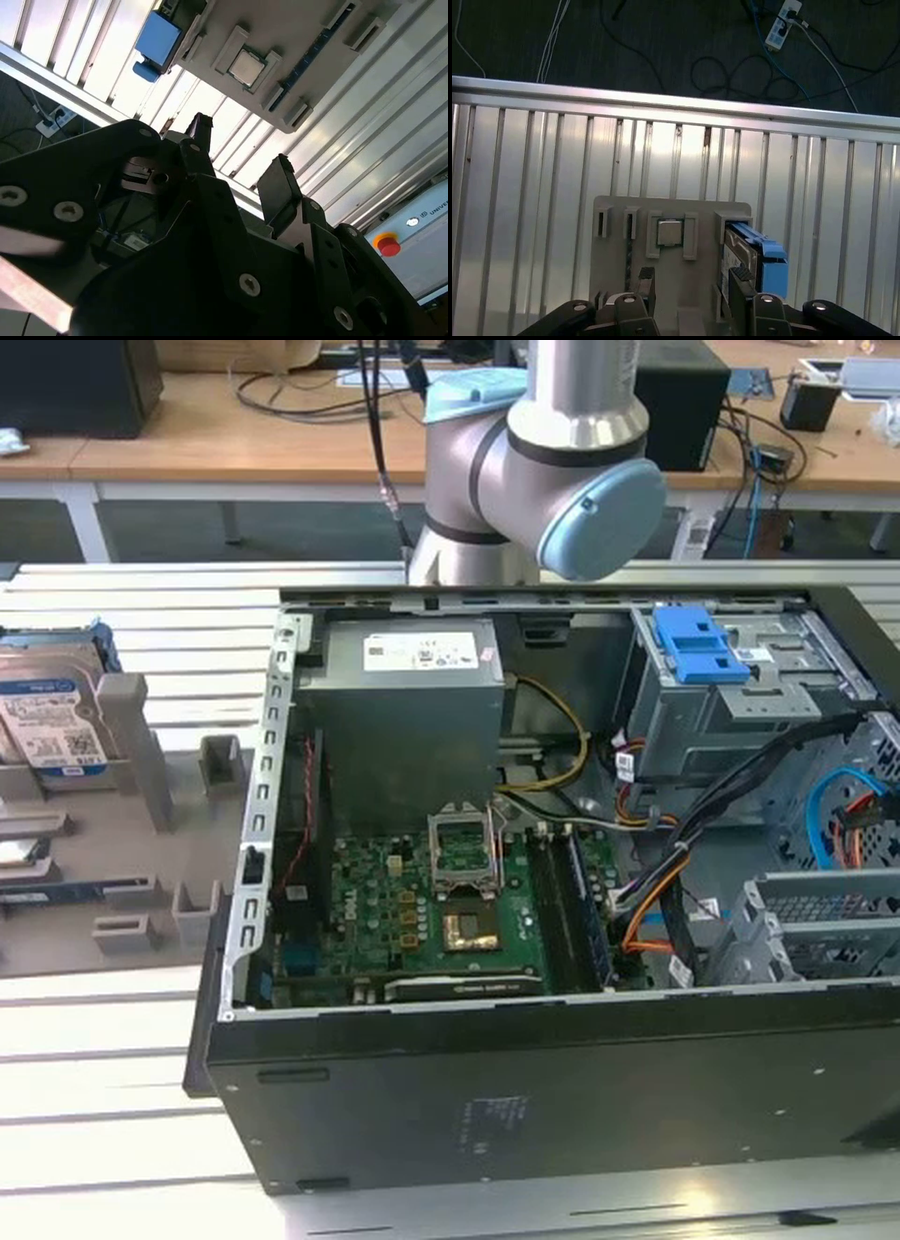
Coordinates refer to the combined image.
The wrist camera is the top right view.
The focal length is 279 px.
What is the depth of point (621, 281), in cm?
36.0
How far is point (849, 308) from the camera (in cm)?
37.4
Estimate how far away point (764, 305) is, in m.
0.110
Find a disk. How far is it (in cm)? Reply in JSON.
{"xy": [747, 255], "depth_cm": 24.2}
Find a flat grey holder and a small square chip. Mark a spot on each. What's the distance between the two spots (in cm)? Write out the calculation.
Flat grey holder: at (612, 279), depth ≈ 36.0 cm
Small square chip: at (669, 233), depth ≈ 35.4 cm
Difference in the image plane ≈ 9.7 cm
Depth difference = 36.0 − 35.4 = 0.6 cm
Distance = √(difference in the image plane² + depth difference²) = √(9.7² + 0.6²) = 9.7 cm
